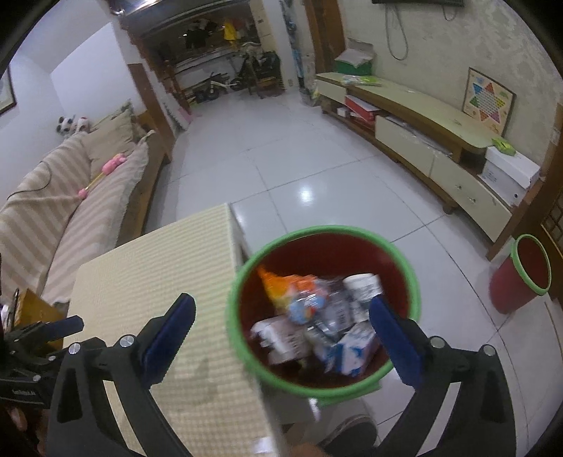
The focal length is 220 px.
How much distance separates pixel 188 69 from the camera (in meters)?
2.93

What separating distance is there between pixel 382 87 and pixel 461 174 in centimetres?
79.3

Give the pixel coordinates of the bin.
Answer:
(235, 281)

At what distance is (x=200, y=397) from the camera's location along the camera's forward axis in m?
0.21

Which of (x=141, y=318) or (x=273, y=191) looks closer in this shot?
(x=141, y=318)

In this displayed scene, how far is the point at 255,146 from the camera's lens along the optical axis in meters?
1.55

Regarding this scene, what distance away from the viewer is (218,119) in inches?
90.28

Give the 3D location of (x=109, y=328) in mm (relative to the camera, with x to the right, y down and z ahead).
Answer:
(-345, 184, 299)

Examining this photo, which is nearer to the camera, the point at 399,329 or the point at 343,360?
the point at 399,329

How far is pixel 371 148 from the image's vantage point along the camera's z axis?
4.120ft

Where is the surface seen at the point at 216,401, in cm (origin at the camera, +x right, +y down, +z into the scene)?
(-8.3, 21.1, 20.9)

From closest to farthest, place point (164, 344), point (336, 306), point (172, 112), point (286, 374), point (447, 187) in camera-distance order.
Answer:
point (164, 344)
point (286, 374)
point (336, 306)
point (447, 187)
point (172, 112)

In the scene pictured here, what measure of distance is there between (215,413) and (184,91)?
4633 mm

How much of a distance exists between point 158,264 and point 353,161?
117.5 centimetres

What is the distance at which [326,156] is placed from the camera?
127.2 centimetres

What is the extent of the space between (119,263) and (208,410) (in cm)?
39.0

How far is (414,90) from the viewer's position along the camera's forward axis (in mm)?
954

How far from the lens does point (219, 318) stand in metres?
0.29
